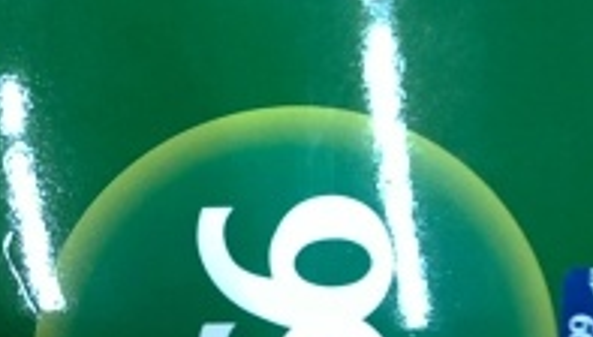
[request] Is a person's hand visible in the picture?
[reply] No, no hand is visible.
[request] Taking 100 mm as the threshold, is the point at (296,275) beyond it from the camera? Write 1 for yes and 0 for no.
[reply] 0
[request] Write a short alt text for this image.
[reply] Close-up of a shiny green surface with a yellow-green ringed circle and part of some white lettering.
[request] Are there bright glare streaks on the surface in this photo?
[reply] Yes, there are.
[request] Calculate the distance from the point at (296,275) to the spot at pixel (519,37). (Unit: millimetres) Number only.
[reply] 34
